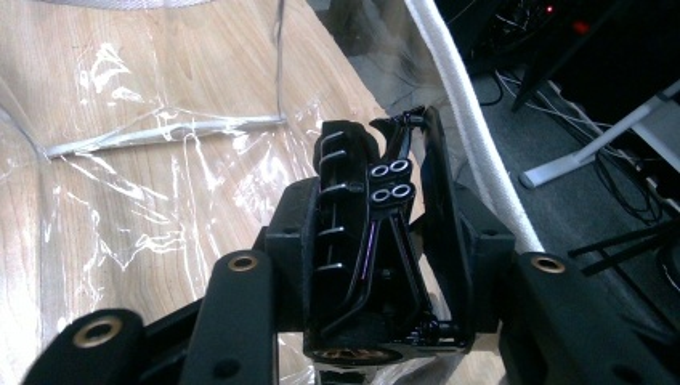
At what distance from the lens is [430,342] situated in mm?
78

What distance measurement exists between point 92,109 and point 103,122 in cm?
1.7

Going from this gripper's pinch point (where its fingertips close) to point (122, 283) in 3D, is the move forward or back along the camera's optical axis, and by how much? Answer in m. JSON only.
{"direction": "forward", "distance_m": 0.127}

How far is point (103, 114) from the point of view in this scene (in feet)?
1.00

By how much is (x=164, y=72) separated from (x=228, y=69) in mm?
64

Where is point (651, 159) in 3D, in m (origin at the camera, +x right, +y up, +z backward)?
(1.471, 0.158, -1.622)

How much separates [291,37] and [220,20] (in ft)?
0.28

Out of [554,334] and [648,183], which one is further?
[648,183]

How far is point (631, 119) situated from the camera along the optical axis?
132.2 cm

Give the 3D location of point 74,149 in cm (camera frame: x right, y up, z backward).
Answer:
(-21.4, 3.5, -28.0)

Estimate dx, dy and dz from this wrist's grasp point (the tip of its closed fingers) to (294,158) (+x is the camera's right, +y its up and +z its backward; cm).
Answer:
(-5.2, 4.2, -22.6)

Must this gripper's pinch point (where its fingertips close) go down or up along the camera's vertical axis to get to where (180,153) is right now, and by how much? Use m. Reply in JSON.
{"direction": "up", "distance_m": 0.044}

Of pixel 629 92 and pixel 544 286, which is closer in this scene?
pixel 544 286

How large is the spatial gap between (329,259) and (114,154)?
273mm

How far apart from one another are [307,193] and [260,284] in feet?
0.12

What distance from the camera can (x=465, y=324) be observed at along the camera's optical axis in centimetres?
7.5

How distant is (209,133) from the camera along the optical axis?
1.069 feet

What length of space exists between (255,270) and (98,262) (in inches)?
9.15

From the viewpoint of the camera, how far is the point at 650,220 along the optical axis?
4.866ft

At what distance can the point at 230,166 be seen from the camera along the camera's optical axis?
0.31 m

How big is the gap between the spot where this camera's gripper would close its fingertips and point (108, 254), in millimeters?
222

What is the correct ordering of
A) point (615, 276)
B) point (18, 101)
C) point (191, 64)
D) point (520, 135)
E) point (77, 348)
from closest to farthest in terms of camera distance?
point (77, 348) → point (18, 101) → point (191, 64) → point (615, 276) → point (520, 135)

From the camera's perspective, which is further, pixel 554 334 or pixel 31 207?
pixel 31 207

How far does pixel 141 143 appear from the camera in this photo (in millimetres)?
300

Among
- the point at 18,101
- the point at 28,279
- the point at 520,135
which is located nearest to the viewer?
the point at 28,279

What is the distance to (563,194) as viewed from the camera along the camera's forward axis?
1.41 metres

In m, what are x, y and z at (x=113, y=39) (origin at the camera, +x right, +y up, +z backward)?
(-0.232, 0.158, -0.355)
